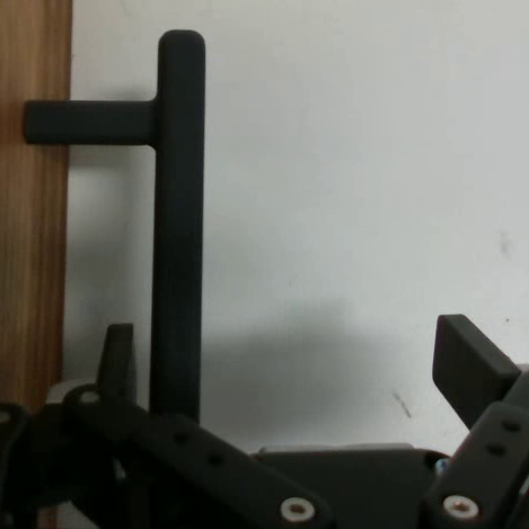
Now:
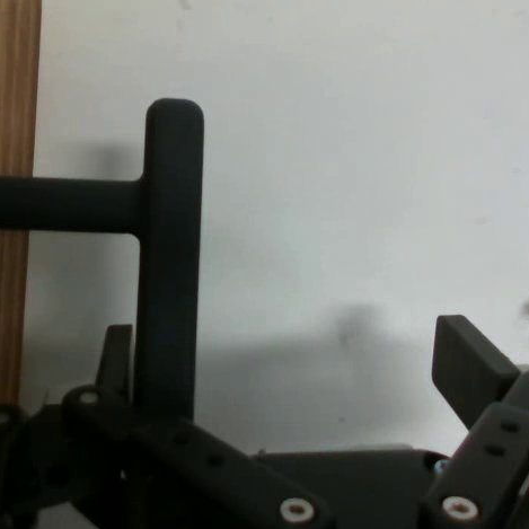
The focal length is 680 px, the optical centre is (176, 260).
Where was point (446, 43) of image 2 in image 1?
out of view
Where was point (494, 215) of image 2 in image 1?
out of view
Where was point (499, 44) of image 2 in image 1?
out of view
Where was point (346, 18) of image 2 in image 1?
out of view
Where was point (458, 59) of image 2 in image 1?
out of view
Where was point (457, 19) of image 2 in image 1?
out of view
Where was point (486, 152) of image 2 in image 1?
out of view
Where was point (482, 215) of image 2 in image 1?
out of view
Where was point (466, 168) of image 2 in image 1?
out of view
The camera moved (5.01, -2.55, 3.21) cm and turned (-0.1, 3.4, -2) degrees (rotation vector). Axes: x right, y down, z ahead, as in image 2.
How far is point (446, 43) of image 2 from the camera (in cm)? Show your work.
Match in image 1: out of view, so can't triangulate
Depth: about 23.3 cm
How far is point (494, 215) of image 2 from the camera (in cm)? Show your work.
Match in image 1: out of view, so can't triangulate
Depth: about 22.9 cm
